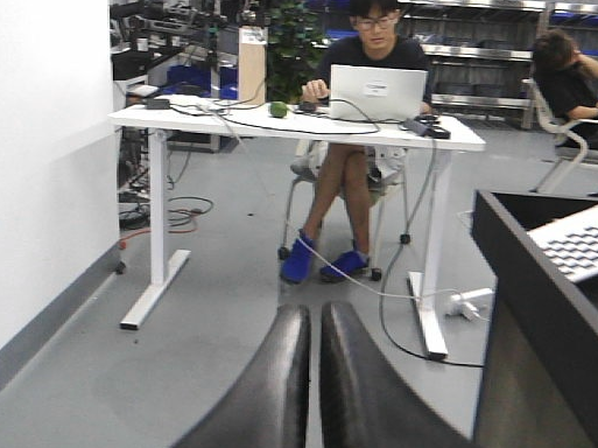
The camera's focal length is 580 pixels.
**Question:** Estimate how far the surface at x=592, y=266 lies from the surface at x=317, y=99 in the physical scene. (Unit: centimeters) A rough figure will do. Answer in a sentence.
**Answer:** In the real scene, the surface at x=317, y=99 and the surface at x=592, y=266 are separated by 146 cm, point to point.

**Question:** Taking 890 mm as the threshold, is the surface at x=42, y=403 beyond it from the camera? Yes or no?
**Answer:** yes

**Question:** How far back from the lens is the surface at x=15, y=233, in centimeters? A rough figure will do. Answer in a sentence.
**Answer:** In camera coordinates, the surface at x=15, y=233 has a depth of 170 cm.

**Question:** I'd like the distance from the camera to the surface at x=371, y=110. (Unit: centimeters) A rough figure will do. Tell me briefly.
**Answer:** The depth of the surface at x=371, y=110 is 202 cm.

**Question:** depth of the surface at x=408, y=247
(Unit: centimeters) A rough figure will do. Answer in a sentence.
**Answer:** From the lens, the surface at x=408, y=247 is about 291 cm away.

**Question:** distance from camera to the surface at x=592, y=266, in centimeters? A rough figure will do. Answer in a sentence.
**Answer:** From the viewpoint of this photo, the surface at x=592, y=266 is 89 cm away.

